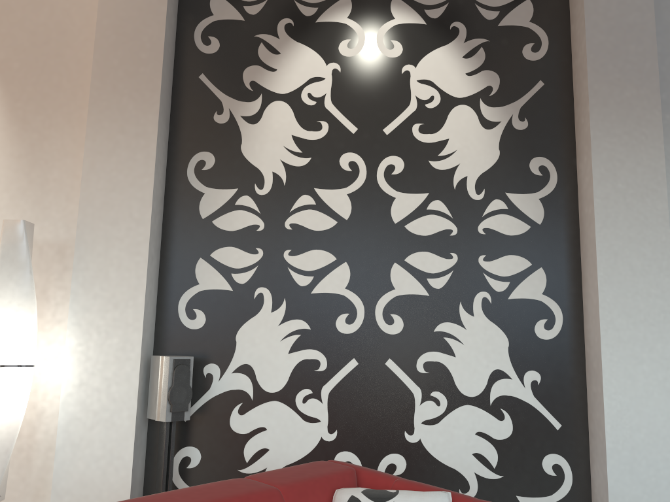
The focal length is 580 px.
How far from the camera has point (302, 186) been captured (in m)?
3.38

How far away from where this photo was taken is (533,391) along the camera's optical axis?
3184 mm

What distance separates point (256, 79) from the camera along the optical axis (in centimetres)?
349

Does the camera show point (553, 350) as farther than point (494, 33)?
No

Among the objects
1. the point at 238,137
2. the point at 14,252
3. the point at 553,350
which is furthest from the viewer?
the point at 238,137

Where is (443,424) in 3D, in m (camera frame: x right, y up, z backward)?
(0.59, -0.95, -3.16)

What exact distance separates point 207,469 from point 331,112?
214 centimetres

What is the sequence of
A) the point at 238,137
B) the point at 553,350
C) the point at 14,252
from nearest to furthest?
the point at 14,252 → the point at 553,350 → the point at 238,137

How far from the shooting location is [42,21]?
3555mm

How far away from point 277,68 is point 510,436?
250 cm

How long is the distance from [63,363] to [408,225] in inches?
78.8

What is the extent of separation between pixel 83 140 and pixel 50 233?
580 mm

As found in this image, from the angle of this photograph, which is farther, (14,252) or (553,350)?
(553,350)

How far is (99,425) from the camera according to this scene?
2976 mm

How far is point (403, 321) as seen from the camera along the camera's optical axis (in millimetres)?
3251

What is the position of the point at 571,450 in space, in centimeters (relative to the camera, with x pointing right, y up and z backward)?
(128, -108, -314)

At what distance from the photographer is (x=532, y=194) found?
11.0ft

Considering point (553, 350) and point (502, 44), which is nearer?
point (553, 350)

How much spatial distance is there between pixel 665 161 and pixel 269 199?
2317mm

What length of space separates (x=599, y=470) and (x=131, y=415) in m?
2.44

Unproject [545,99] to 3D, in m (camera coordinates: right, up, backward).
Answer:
(1.25, 0.90, -3.45)

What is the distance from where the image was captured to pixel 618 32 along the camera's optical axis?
130 inches

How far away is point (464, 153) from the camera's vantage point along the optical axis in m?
3.40
